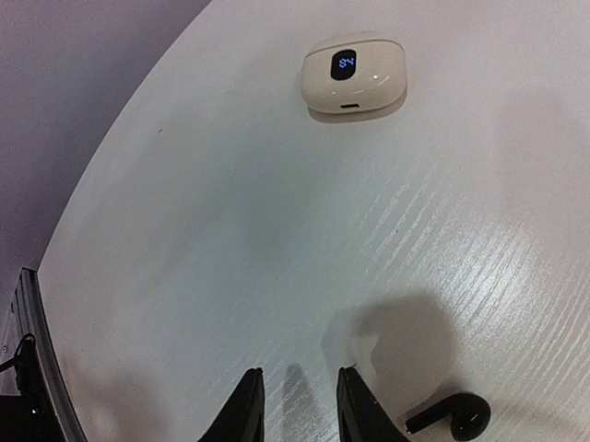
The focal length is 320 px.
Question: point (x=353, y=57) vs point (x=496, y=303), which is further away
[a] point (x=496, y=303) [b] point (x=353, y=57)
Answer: [b] point (x=353, y=57)

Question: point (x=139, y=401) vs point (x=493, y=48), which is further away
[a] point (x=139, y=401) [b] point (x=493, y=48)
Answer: [a] point (x=139, y=401)

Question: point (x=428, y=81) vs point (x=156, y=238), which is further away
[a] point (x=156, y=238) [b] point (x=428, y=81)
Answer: [a] point (x=156, y=238)

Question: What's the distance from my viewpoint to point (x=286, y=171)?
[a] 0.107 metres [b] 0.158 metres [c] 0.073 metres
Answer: [b] 0.158 metres

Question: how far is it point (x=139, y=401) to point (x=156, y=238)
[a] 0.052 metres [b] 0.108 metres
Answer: [b] 0.108 metres

